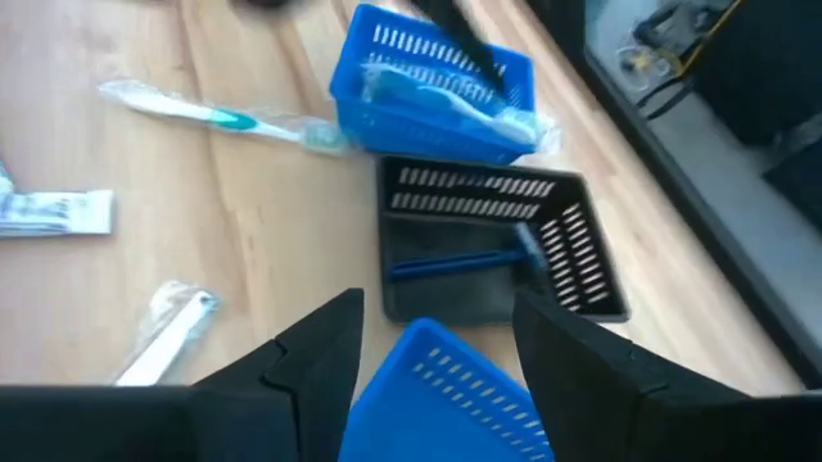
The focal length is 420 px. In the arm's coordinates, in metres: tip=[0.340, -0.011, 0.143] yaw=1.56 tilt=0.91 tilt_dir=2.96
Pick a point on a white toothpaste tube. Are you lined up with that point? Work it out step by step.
White toothpaste tube: at (39, 213)
Where the gripper would land if lowered straight down: (381, 382)
Gap right in the image ~ -0.194 m
Gap up in the image ~ 0.088 m
Image right, in the arm's axes = (cos(yaw), sin(yaw)) = (cos(1.56), sin(1.56)) = (0.011, 1.000)
Image up, in the arm's axes = (-sin(yaw), cos(yaw)) = (-1.000, 0.011)
Move = gap right * image right + gap up * image up = -0.194 * (0.011, 1.000) + 0.088 * (-1.000, 0.011) = (-0.090, -0.193) m
Target = tip + move = (0.340, -0.011) + (-0.090, -0.193) = (0.250, -0.204) m
Distance to move = sqrt((-0.090)**2 + (-0.193)**2) = 0.213 m
Lined up (within 0.02 m)? 0.213 >= 0.02, so no
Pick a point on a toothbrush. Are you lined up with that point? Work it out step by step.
Toothbrush: at (321, 139)
Where the gripper would land if lowered straight down: (381, 382)
Gap right in the image ~ -0.046 m
Gap up in the image ~ 0.191 m
Image right, in the arm's axes = (cos(yaw), sin(yaw)) = (cos(1.56), sin(1.56)) = (0.011, 1.000)
Image up, in the arm's axes = (-sin(yaw), cos(yaw)) = (-1.000, 0.011)
Move = gap right * image right + gap up * image up = -0.046 * (0.011, 1.000) + 0.191 * (-1.000, 0.011) = (-0.192, -0.044) m
Target = tip + move = (0.340, -0.011) + (-0.192, -0.044) = (0.148, -0.055) m
Distance to move = sqrt((-0.192)**2 + (-0.044)**2) = 0.197 m
Lined up (within 0.02 m)? 0.197 >= 0.02, so no
